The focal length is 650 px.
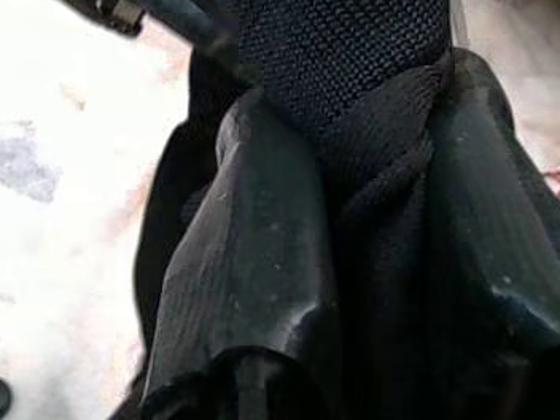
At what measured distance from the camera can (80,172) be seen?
3.425 ft

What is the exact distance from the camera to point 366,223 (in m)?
0.07

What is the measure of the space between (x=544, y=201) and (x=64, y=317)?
93.7 centimetres

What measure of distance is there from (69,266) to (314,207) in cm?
95.7

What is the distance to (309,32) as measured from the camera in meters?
0.07

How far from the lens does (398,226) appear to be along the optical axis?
0.221 ft

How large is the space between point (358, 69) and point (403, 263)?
21mm

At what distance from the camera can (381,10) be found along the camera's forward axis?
0.07 meters

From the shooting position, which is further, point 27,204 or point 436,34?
point 27,204

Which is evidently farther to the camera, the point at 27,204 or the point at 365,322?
the point at 27,204

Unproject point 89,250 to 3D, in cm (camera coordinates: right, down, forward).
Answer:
(-28.7, 5.9, 98.0)

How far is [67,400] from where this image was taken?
87.3 cm

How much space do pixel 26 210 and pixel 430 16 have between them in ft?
3.31

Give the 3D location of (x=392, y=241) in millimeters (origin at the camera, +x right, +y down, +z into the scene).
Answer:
(12, 3, 67)

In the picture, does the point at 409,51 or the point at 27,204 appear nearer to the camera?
the point at 409,51

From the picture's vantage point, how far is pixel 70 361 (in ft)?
2.94

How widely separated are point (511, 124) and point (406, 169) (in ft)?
0.05

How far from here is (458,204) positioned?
0.06 meters

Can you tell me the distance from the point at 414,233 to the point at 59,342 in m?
0.92

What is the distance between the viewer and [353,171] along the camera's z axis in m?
0.07

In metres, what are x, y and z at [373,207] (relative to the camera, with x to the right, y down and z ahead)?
(0.010, 0.000, 0.067)
